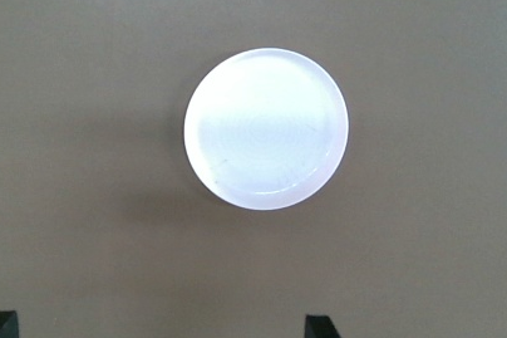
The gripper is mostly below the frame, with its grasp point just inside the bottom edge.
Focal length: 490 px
Q1. Calculate the end-effector-frame translation, excluding approach, that aligns the gripper with the plate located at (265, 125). Answer in a sentence.
A1. Getting the TCP in line with the plate takes 9.3 centimeters to the right and 4.1 centimeters up.

Q2. From the fingertips, how far forward (along the gripper axis) is the plate? Answer in a sentence.
A2. Ignoring sideways offset, the plate is ahead of the fingertips along the gripper's pointing direction by 40.5 centimeters.

